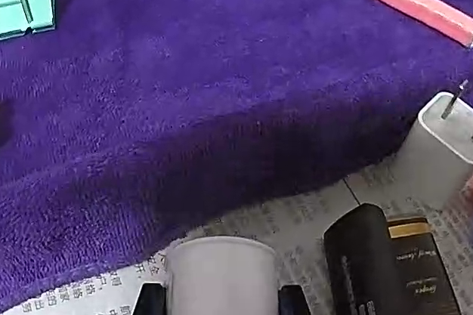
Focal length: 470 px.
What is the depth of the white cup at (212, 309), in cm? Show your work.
Actual size ≈ 2.6 cm
Opposite edges: (168, 310), (278, 309)
Apparent size = √((278 − 168)² + (310 − 309)²) = 110 px
Depth = focal length × actual size ÷ apparent size = 470 × 2.6 ÷ 110 = 11.1 cm
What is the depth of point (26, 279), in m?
0.119
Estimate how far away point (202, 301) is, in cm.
10.4
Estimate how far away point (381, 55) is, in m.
0.196
